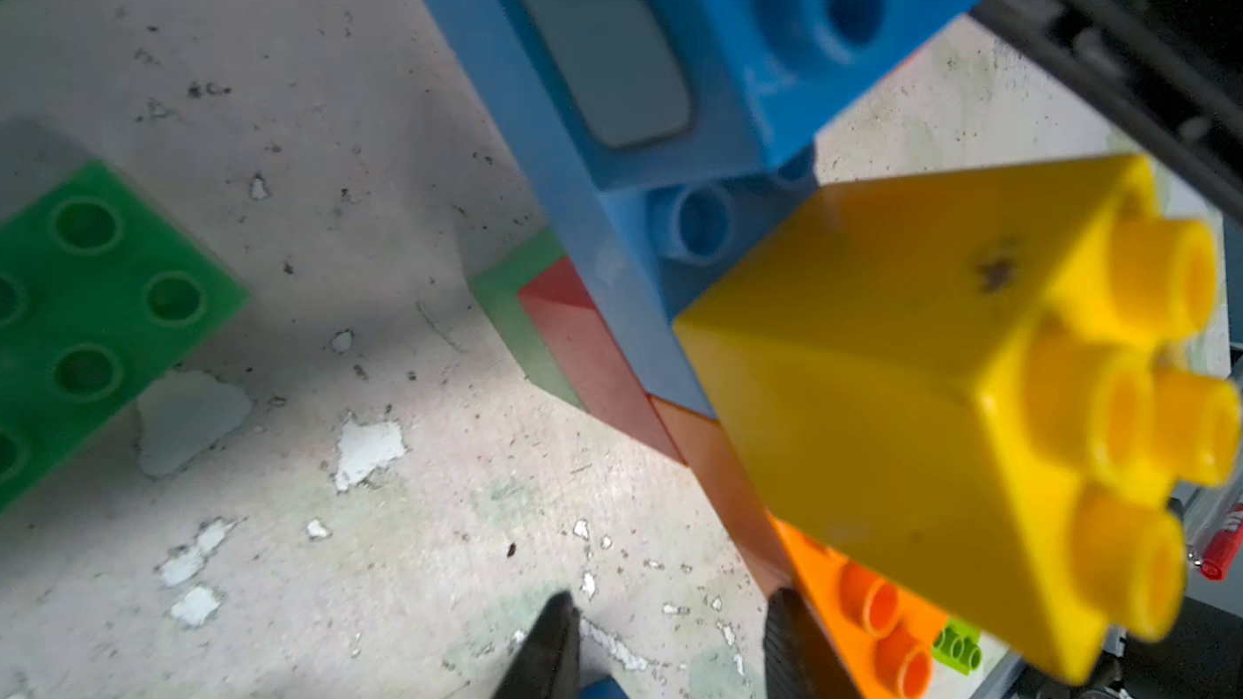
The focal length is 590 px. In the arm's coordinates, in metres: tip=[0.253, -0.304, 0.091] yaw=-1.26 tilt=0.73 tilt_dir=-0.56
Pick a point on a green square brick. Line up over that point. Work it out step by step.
Green square brick: at (15, 349)
Where the gripper would land: (512, 461)
Gap right in the picture: about -0.086 m
Gap up in the picture: about 0.038 m
Picture right, in the arm's axes = (cos(yaw), sin(yaw)) = (cos(-1.26), sin(-1.26)) = (0.306, -0.952)
Picture up, in the arm's axes = (-sin(yaw), cos(yaw)) = (0.952, 0.306)
Move = gap right * picture right + gap up * picture up = -0.086 * (0.306, -0.952) + 0.038 * (0.952, 0.306) = (0.010, 0.093) m
Target = tip + move = (0.253, -0.304) + (0.010, 0.093) = (0.263, -0.211) m
Length of the move = sqrt(0.010^2 + 0.093^2) = 0.094 m
Lined up before the move (within 0.02 m)? 0.094 >= 0.02, so no
